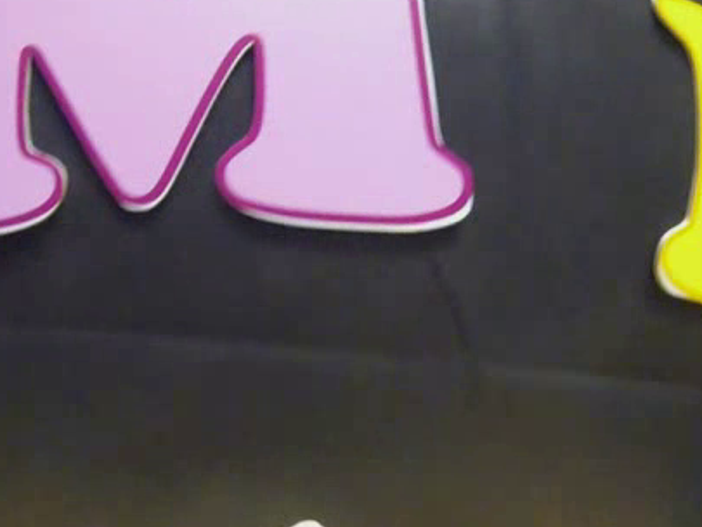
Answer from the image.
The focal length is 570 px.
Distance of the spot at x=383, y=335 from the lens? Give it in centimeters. 40.8 cm
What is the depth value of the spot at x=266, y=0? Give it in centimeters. 36.2 cm
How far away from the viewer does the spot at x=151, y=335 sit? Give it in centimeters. 38.4 cm
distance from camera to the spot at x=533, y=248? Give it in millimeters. 417 mm
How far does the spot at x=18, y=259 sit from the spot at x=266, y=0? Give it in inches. 11.2 in
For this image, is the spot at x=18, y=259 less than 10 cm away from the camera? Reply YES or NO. NO
